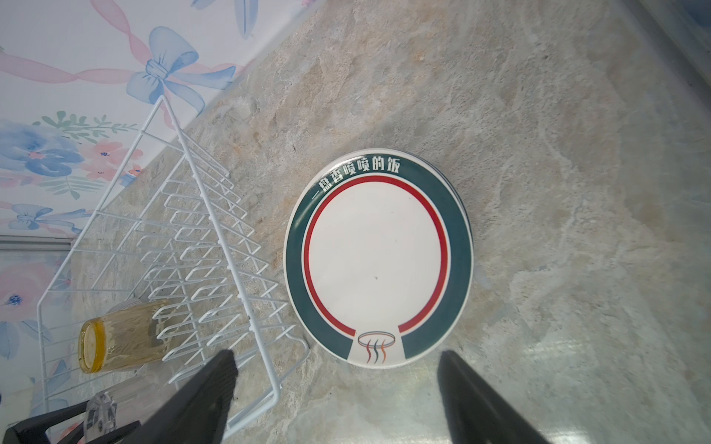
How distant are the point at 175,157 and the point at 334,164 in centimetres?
38.3

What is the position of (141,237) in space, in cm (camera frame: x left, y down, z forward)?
(40.0, 3.0, 51.1)

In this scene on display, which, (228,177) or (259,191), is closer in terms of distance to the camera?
(259,191)

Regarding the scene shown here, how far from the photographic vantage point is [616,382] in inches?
6.74

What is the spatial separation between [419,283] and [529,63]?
0.202 m

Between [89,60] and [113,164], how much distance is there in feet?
0.805

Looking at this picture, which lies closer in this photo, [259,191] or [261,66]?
[259,191]

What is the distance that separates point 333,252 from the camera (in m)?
0.263

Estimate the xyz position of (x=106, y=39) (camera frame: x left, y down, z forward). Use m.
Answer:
(0.314, -0.235, 0.340)

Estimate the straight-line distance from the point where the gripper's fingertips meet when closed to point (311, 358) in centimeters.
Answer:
22.3

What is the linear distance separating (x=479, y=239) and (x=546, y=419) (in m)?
0.131

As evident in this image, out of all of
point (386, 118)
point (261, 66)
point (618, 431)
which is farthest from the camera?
point (261, 66)

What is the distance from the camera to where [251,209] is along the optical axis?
36.4 cm

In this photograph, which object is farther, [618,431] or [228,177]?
[228,177]

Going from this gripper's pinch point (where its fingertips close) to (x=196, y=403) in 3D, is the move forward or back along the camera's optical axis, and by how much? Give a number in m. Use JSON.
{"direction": "back", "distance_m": 0.025}

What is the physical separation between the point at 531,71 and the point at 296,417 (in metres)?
0.406

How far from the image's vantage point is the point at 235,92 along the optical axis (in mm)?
409

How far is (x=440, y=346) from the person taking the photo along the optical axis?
0.228 metres

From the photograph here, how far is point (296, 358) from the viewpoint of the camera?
0.302 metres

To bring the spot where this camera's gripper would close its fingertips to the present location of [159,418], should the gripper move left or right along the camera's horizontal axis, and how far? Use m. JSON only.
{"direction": "left", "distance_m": 0.045}

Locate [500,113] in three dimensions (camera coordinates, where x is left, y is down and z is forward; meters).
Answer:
(-0.146, -0.091, 0.222)

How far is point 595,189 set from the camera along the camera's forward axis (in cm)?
18.6

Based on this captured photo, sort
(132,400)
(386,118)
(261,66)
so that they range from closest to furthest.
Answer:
1. (386,118)
2. (132,400)
3. (261,66)

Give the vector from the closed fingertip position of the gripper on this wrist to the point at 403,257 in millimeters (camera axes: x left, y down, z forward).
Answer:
(-62, -20, 131)

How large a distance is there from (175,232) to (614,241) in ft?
1.851

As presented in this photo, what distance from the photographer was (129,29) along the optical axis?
1.106ft

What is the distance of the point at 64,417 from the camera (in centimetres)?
28.8
